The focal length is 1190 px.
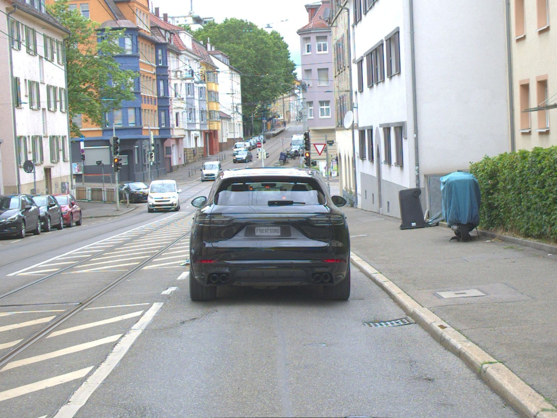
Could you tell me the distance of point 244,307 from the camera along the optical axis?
1419 centimetres

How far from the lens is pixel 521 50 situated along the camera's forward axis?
34210 mm

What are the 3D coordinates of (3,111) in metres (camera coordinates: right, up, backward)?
(-12.31, 4.33, -53.50)

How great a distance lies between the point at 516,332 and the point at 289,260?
11.7 ft

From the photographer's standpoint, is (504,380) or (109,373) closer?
(504,380)

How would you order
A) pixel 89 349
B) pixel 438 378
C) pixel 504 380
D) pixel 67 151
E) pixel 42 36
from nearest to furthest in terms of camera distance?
pixel 504 380 < pixel 438 378 < pixel 89 349 < pixel 42 36 < pixel 67 151

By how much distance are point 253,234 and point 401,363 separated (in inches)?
158

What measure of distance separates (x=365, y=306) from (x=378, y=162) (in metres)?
35.1

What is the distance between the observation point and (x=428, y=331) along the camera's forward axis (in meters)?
11.9

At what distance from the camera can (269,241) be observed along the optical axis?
1348 cm

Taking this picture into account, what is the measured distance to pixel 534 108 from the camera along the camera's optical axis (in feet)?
109

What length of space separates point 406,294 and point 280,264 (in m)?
2.13

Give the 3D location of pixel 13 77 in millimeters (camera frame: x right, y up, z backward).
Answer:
(-12904, 6376, -58173)

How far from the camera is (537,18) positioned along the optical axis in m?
32.1

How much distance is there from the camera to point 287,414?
7.66m

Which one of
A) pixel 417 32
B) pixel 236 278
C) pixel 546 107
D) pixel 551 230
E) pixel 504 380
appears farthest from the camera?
pixel 417 32

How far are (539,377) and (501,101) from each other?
27638mm

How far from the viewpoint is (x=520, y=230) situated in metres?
22.8

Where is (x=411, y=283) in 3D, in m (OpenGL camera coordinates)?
(1.80, -1.01, -16.20)

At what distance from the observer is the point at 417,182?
36.0 meters

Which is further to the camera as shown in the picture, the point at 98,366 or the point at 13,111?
the point at 13,111

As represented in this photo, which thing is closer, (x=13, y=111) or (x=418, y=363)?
(x=418, y=363)

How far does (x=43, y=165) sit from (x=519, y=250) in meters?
37.9
